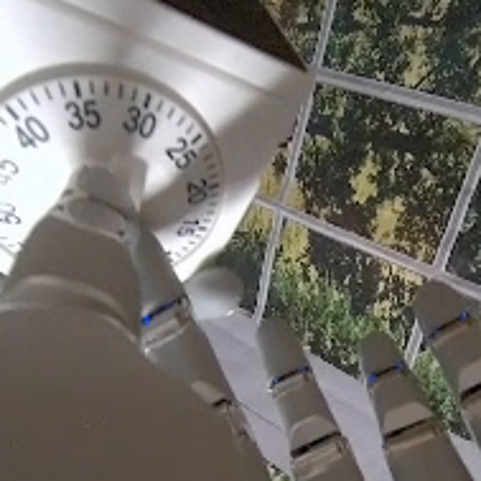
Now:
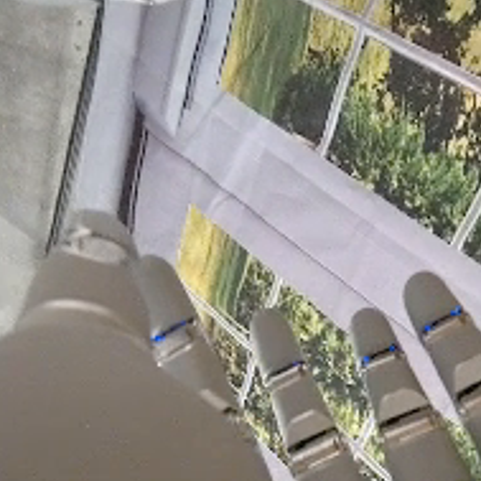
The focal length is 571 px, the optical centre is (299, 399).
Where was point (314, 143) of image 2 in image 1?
[249, 312]
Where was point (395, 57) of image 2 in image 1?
[313, 235]
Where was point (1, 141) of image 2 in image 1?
out of view
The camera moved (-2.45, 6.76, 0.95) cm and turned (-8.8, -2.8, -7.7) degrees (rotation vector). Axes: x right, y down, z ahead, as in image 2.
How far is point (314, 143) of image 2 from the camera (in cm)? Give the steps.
Same point in image 1: (249, 312)
Lens distortion: small, but non-square pixels can throw off triangulation
Depth: about 67.4 cm
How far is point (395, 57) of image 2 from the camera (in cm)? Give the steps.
Same point in image 1: (313, 235)
Lens distortion: small, but non-square pixels can throw off triangulation
Depth: about 58.5 cm
